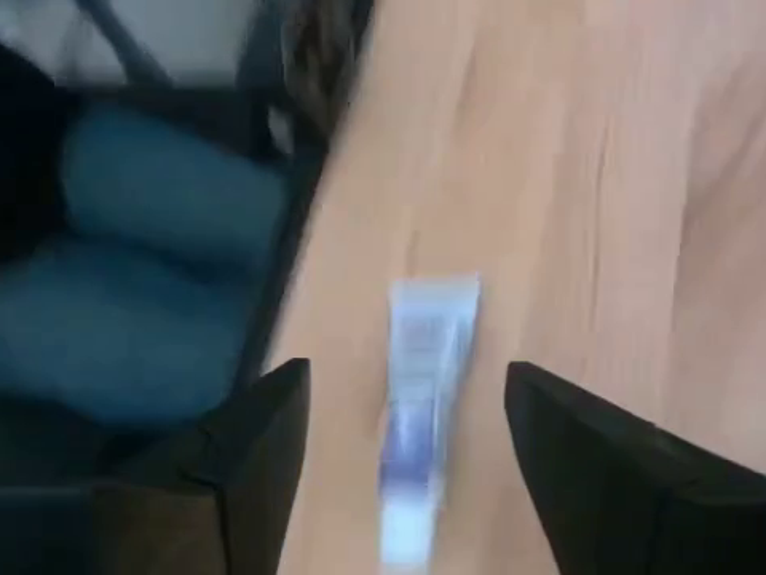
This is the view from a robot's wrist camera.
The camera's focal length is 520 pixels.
The forward offset of the white-and-blue toothpaste tube at (420, 406) from the gripper's fingertips along the tool axis is 58 mm.
The TCP, moving up or down in the tool frame to center on the white-and-blue toothpaste tube at (420, 406), needs to go 45 mm down.
Measured sideways from the fingers, the position of the white-and-blue toothpaste tube at (420, 406) is 7 mm right.
